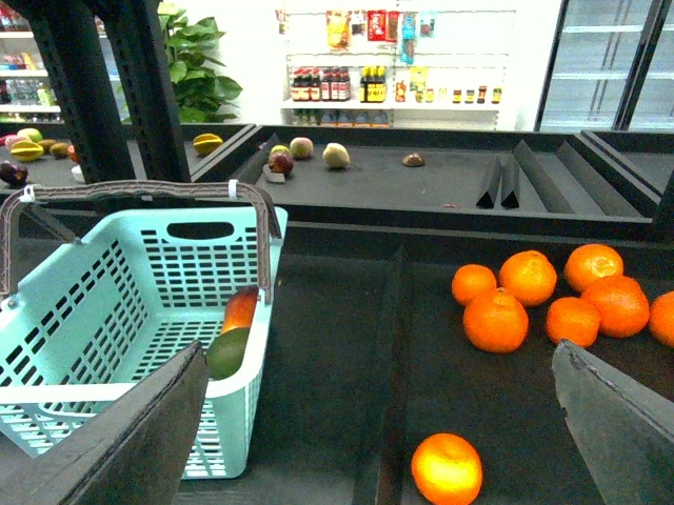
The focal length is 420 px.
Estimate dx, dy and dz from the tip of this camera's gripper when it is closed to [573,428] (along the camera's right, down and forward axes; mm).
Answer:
(44, 15, -10)

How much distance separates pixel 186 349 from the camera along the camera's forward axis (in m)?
0.092

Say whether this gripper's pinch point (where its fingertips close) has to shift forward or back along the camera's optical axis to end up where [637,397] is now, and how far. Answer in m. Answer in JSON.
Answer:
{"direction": "back", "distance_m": 0.024}

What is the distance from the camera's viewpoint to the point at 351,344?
2.228 feet

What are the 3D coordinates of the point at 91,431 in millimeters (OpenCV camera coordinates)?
(-41, 29, 70)

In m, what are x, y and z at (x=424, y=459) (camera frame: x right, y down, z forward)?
(0.093, 0.216, 0.445)

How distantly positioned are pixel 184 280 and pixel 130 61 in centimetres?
45.2

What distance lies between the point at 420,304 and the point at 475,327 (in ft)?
0.456

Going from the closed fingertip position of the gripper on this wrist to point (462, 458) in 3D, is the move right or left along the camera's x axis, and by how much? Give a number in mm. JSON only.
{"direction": "right", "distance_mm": 124}

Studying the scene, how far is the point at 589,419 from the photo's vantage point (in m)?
0.086

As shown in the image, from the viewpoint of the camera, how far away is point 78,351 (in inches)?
20.60

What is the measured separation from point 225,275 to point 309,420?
27.0 centimetres

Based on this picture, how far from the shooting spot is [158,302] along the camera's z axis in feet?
2.315

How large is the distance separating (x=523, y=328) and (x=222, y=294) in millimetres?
479

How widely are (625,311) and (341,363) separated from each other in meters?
0.434

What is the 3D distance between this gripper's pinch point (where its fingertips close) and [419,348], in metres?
0.586

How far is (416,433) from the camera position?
1.737 feet

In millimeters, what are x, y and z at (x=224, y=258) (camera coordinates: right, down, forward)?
(-180, 1, 671)

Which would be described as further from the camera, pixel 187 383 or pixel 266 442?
pixel 266 442

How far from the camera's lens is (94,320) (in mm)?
559

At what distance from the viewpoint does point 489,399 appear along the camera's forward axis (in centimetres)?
57.1

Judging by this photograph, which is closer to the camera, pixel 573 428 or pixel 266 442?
pixel 573 428

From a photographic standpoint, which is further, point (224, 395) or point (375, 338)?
point (375, 338)

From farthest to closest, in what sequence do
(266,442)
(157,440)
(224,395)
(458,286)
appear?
(458,286) > (266,442) > (224,395) > (157,440)

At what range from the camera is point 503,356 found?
0.640 metres

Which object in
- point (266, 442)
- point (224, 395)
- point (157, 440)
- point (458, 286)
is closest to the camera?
point (157, 440)

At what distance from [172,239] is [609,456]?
2.131 feet
